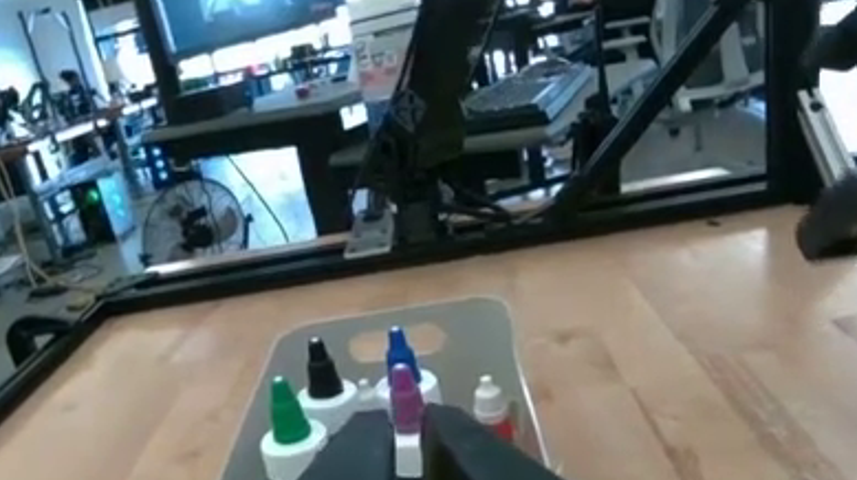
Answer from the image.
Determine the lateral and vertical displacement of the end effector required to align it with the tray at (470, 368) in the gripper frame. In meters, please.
0.072 meters right, then 0.129 meters down
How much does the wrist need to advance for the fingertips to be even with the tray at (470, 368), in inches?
11.5 inches
